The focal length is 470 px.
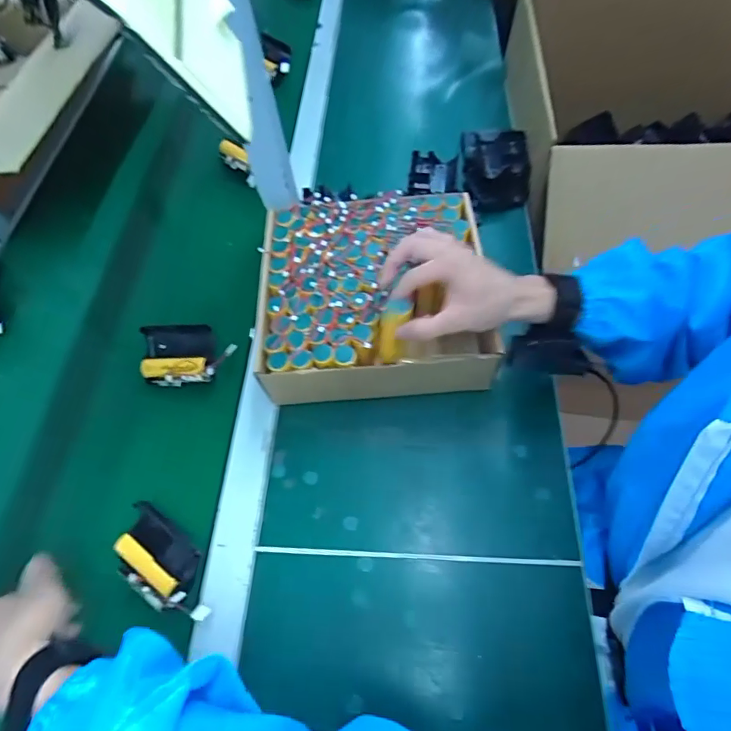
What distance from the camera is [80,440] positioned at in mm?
896

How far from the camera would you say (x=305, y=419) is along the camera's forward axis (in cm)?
51.8

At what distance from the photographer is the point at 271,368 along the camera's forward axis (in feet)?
1.51

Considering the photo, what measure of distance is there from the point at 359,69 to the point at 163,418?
2.525ft

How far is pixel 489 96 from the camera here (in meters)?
0.86

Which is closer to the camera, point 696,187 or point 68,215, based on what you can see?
point 696,187

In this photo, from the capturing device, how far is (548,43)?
0.78 m

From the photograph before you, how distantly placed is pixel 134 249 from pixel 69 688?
2.196 ft

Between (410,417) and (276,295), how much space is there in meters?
0.19

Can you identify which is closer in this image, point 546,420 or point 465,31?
point 546,420

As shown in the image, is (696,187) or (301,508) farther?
(696,187)

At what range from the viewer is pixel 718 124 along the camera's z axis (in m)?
0.86

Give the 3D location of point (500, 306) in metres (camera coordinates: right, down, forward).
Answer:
(0.118, -0.051, 0.411)

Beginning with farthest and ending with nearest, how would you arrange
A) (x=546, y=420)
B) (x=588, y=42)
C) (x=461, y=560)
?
(x=588, y=42) → (x=546, y=420) → (x=461, y=560)

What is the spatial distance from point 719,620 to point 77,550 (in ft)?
3.26

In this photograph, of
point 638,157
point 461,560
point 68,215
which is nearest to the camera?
point 461,560

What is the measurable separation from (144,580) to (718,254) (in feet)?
1.91

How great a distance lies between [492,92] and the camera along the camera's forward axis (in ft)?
2.79

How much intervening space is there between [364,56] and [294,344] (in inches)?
25.63

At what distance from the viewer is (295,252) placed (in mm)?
530

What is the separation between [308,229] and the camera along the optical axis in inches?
21.47

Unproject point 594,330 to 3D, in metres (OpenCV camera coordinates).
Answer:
(0.202, -0.031, 0.418)

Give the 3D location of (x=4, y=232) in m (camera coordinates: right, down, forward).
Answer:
(-0.523, -0.193, 0.687)
